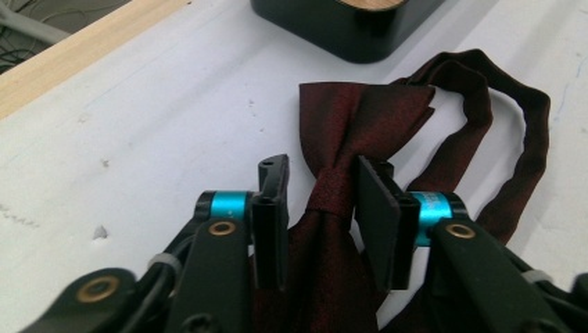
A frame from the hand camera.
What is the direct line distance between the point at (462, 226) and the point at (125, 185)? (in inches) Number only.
4.9
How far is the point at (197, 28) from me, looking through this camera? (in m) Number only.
0.177
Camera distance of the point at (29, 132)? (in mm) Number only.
145
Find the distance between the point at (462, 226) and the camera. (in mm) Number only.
64
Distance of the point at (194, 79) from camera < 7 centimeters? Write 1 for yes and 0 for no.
0
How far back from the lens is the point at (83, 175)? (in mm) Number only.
131
